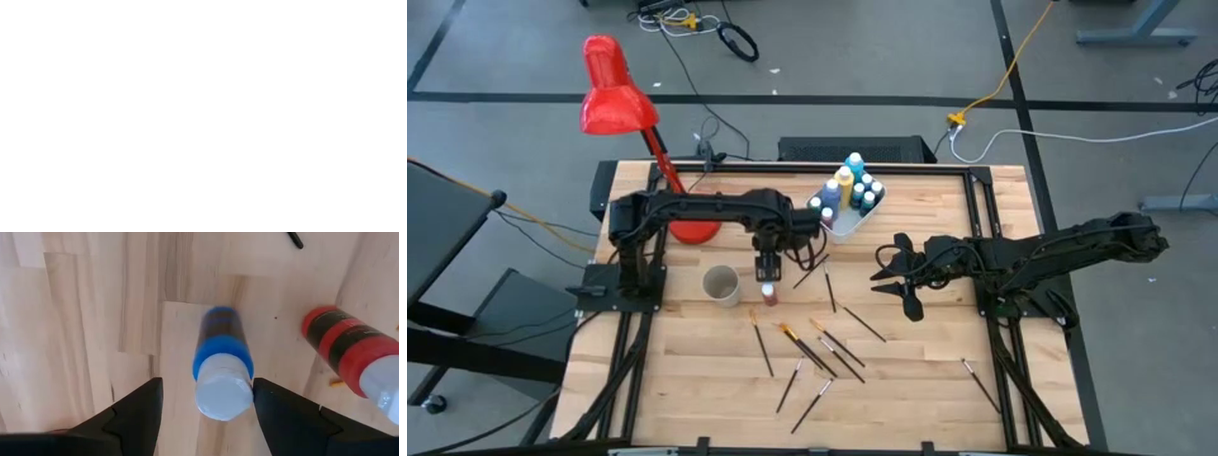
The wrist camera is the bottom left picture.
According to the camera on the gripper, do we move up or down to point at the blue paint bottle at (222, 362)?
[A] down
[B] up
[B]
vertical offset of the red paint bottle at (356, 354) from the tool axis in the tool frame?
up 1.0 cm
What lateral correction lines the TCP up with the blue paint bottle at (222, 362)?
right 0.6 cm
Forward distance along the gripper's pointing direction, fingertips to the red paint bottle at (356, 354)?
2.0 cm
